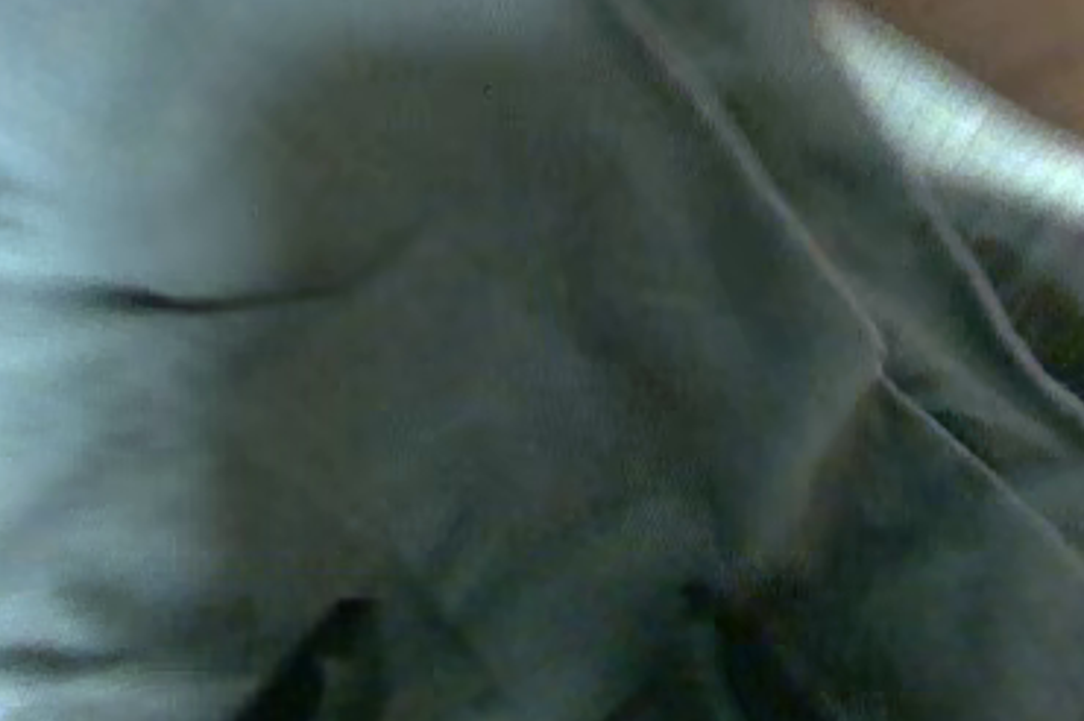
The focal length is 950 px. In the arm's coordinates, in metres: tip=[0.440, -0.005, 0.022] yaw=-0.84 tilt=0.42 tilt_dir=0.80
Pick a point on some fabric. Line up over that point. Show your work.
Fabric: at (282, 238)
Spot straight below the gripper: (524, 600)
Offset right in the picture: about -0.032 m
Offset up in the picture: about 0.045 m
Picture right, in the arm's axes = (cos(yaw), sin(yaw)) = (cos(-0.84), sin(-0.84)) = (0.667, -0.745)
Picture up, in the arm's axes = (-sin(yaw), cos(yaw)) = (0.745, 0.667)
Move = offset right * picture right + offset up * picture up = -0.032 * (0.667, -0.745) + 0.045 * (0.745, 0.667) = (0.012, 0.054) m
Goal = tip + move = (0.440, -0.005) + (0.012, 0.054) = (0.452, 0.049) m
Distance to move = sqrt(0.012^2 + 0.054^2) = 0.055 m
Lined up before moving (within 0.02 m)? 0.055 >= 0.02, so no
